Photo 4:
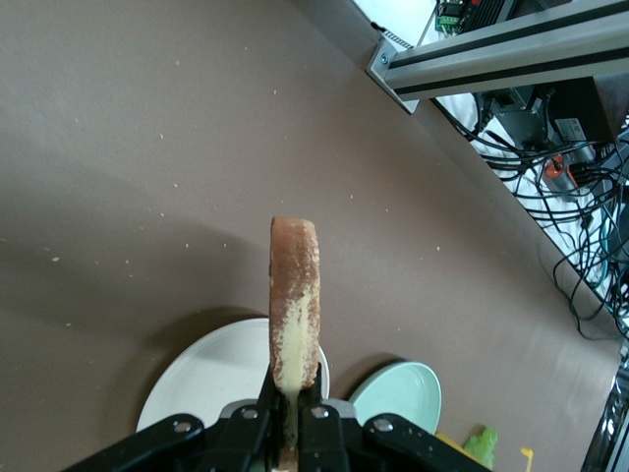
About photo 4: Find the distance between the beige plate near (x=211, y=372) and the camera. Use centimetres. 36.1
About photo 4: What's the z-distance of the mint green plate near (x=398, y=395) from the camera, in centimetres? 53.9
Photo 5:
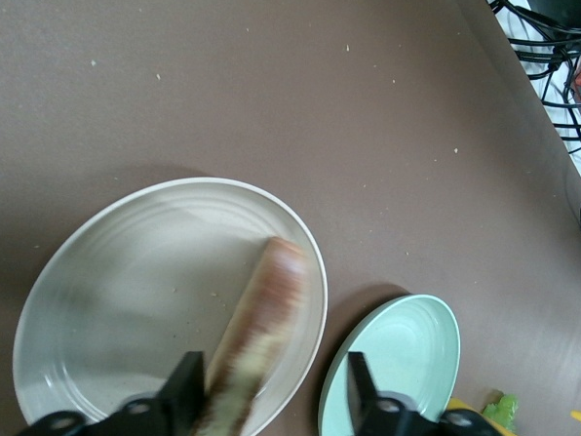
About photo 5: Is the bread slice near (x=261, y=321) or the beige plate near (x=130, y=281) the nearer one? bread slice
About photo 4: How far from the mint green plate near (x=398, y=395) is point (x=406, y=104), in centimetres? 38.9
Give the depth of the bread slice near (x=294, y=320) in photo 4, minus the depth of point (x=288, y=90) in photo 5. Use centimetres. -15.3
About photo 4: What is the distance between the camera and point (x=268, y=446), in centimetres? 12.1
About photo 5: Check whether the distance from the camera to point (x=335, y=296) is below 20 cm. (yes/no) No
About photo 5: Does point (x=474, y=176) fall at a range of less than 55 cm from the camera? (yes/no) Yes
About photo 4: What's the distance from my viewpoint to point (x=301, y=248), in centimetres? 13.5
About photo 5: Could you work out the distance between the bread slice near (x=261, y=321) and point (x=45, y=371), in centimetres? 13.2
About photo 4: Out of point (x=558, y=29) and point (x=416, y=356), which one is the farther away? point (x=416, y=356)
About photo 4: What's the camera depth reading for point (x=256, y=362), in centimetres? 38.7
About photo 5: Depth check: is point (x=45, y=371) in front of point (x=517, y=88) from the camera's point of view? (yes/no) Yes
